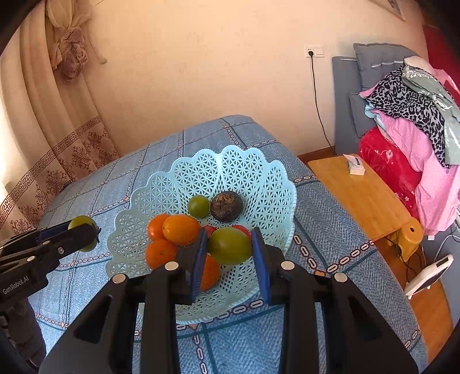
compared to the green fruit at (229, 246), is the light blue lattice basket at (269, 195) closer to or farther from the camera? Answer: Farther
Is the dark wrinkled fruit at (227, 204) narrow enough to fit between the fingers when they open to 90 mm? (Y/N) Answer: Y
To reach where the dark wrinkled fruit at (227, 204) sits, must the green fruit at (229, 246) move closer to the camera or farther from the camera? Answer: Farther
